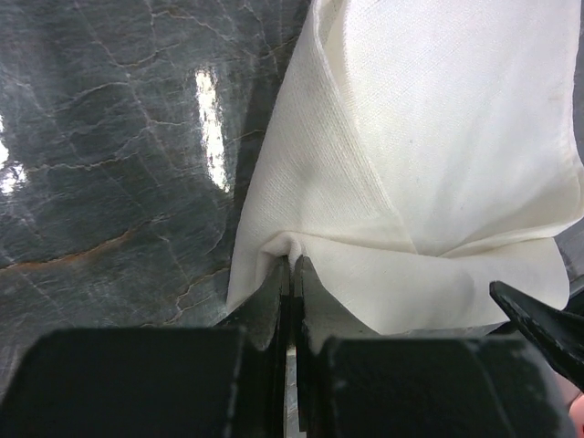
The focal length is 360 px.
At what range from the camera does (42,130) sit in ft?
0.314

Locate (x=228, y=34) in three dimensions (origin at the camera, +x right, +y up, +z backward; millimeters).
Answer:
(-21, 58, -110)

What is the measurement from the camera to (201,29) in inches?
4.15

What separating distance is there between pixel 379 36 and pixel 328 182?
59 mm

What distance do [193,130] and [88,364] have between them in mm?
95

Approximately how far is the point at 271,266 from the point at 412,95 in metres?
0.098

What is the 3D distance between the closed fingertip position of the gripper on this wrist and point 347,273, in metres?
0.028

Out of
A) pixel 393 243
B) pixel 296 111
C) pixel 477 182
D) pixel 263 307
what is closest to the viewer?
pixel 263 307

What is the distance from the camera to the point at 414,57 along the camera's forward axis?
15.1cm

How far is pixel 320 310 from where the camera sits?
8.8 centimetres

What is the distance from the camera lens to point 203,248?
0.447 feet

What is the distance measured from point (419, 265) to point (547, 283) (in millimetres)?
119

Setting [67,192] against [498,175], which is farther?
[498,175]

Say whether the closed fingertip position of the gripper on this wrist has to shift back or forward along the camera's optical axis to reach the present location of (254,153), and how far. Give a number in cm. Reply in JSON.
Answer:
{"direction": "back", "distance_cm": 1.9}

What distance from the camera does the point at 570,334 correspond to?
15.9cm

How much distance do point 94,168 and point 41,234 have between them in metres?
0.025

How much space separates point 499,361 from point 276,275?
9.1 cm

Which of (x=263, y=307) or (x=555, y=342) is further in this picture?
(x=555, y=342)

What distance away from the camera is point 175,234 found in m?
0.128

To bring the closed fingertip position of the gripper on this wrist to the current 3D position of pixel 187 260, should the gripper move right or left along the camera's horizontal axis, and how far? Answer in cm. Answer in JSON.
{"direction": "left", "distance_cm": 4.0}

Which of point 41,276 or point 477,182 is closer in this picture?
point 41,276

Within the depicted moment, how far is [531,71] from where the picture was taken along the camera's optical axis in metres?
0.195

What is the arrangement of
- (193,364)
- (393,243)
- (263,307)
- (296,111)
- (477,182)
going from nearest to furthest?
1. (193,364)
2. (263,307)
3. (296,111)
4. (393,243)
5. (477,182)

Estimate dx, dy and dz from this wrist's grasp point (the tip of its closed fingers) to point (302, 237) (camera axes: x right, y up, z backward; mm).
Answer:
(4, 11, -4)

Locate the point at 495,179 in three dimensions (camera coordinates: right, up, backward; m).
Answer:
(0.122, 0.025, -0.218)

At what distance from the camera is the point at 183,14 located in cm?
10.2

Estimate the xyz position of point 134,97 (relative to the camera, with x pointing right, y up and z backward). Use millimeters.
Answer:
(-47, 36, -104)
